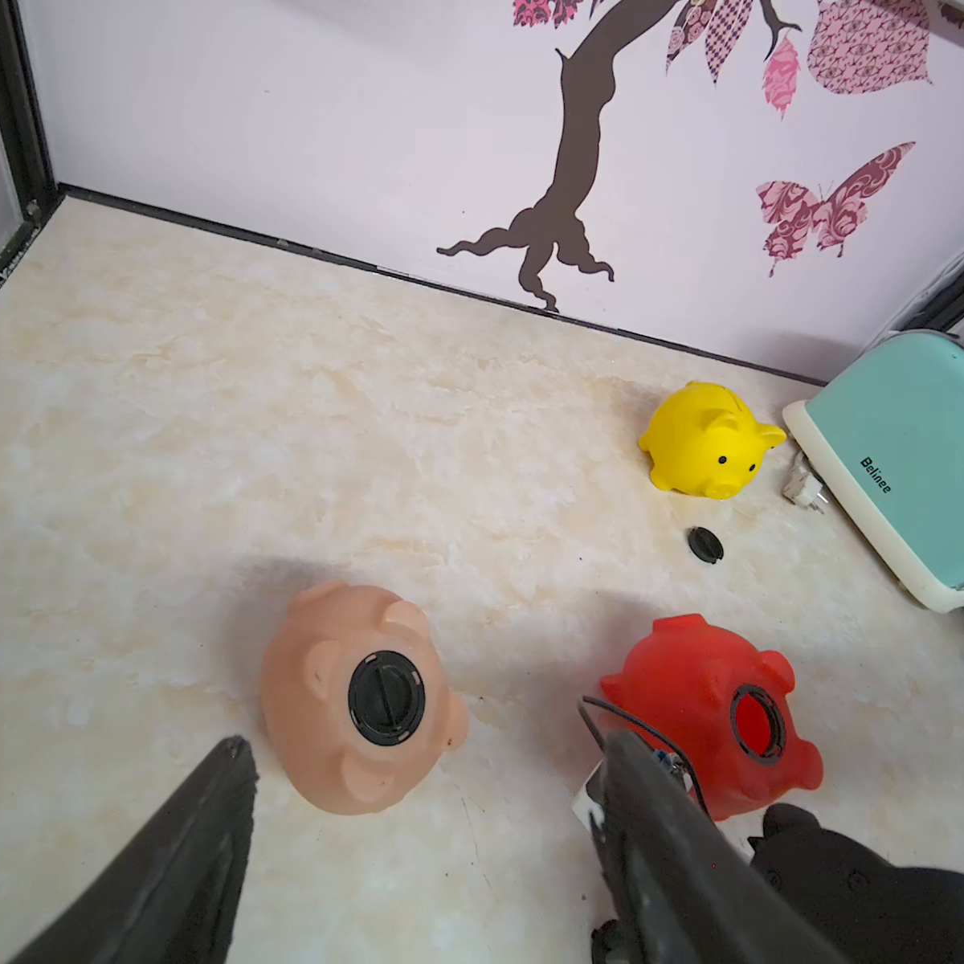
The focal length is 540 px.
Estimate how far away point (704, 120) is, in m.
0.611
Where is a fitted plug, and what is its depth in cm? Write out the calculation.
Pixel: (386, 696)
Edges: (348, 693), (426, 704)
Apparent size = √((426 - 348)² + (704 - 693)²) = 79 px
Real size ≈ 4.3 cm
Depth = focal length × real size / apparent size = 540 × 4.3 / 79 = 29.4 cm
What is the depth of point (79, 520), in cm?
38.6
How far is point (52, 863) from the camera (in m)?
0.280
